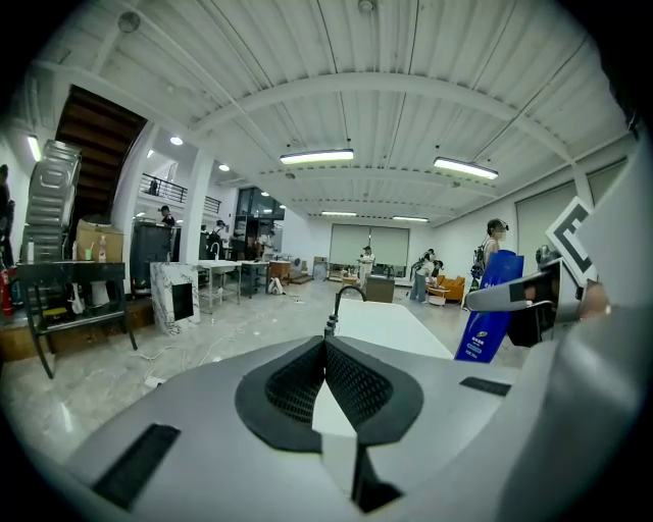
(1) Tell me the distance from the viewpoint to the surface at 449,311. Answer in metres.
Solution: 3.070
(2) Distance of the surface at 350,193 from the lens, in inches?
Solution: 160.7
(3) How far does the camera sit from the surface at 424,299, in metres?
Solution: 3.866
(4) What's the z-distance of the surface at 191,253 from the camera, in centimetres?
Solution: 183.7
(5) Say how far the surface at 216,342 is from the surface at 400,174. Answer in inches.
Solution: 155.0
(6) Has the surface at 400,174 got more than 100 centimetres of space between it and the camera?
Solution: yes
